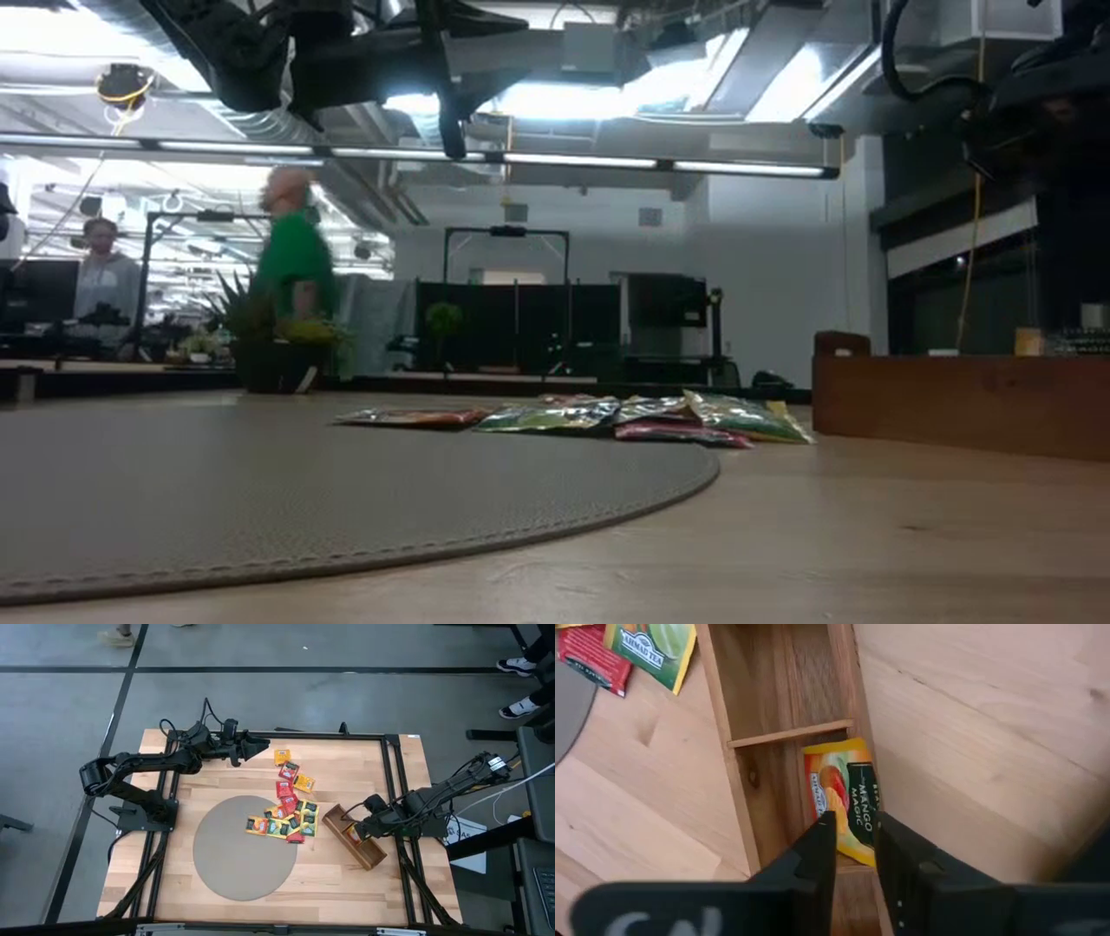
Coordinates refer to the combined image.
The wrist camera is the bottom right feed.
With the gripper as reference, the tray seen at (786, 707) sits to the left.
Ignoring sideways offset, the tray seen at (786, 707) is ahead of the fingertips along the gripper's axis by 10.0 cm.
